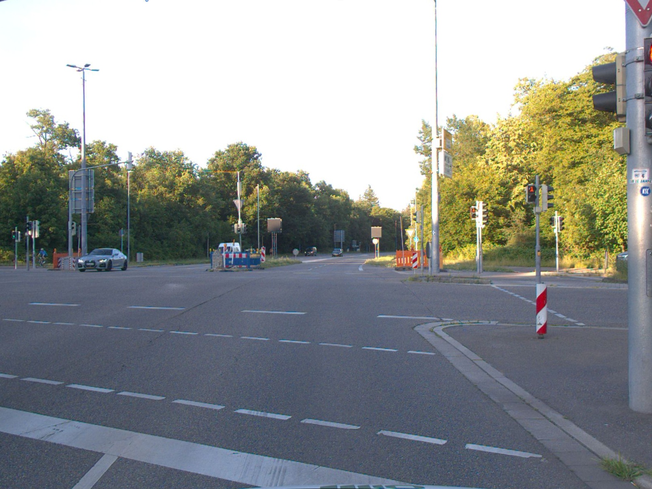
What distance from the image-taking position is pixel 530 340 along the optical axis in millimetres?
9995

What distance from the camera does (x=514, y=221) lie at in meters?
61.9

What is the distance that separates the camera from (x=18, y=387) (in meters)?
6.93

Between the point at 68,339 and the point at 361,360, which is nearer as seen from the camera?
the point at 361,360

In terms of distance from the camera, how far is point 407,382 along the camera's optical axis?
282 inches

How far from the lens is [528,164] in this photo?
57645 mm

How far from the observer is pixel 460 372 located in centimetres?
774

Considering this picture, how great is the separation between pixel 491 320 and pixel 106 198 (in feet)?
240

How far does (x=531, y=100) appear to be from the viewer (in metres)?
65.2

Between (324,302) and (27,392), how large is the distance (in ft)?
31.8

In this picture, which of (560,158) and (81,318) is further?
(560,158)

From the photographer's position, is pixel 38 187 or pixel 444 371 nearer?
pixel 444 371

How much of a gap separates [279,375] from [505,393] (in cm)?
250

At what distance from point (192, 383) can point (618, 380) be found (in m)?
4.60

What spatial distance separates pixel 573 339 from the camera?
986 cm

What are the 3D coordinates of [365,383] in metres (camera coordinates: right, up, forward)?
(0.43, -1.44, 7.14)

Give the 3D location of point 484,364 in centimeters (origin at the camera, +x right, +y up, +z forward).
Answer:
(200, -143, 824)

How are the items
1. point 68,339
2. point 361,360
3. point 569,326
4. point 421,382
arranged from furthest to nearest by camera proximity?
point 569,326, point 68,339, point 361,360, point 421,382

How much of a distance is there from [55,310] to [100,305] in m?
1.11

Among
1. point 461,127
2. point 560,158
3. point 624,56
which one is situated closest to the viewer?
point 624,56

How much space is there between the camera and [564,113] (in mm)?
51603

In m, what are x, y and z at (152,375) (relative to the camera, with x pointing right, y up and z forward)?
(-1.98, -1.43, 7.54)

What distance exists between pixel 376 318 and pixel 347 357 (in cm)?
430
